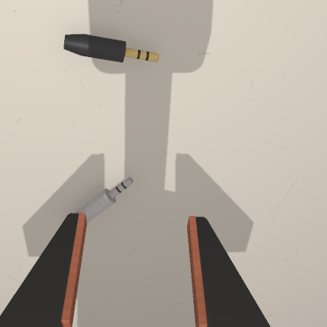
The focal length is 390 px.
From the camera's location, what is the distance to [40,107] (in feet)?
0.536

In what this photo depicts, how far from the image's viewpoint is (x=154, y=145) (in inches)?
7.20

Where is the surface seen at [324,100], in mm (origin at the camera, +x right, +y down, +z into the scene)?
(74, -29, 184)

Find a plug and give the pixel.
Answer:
[105,48]

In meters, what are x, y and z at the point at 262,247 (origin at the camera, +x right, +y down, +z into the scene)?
(0.058, 0.050, 0.233)

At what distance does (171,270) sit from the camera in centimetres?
23.3

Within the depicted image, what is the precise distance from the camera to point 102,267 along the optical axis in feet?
0.732

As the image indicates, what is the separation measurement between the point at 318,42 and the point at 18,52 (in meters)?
0.123

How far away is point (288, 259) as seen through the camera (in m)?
0.243

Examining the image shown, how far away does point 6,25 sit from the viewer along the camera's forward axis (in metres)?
0.143

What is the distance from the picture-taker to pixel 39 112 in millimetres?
164

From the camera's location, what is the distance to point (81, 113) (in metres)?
0.168
